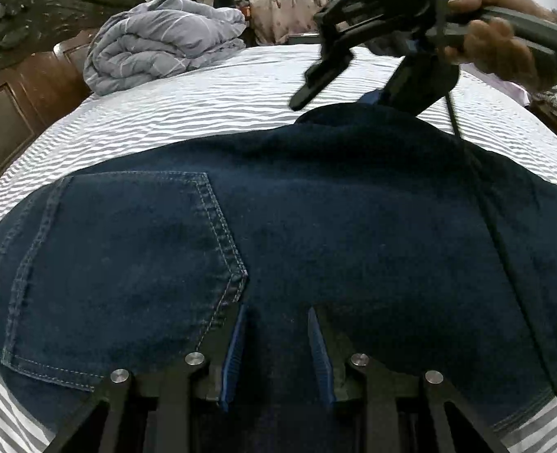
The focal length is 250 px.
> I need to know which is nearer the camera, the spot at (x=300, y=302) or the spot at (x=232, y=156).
spot at (x=300, y=302)
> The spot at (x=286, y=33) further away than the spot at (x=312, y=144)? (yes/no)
yes
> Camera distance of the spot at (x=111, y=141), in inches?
12.3
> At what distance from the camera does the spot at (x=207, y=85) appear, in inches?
17.8
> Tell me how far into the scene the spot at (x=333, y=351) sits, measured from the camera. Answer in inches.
3.0
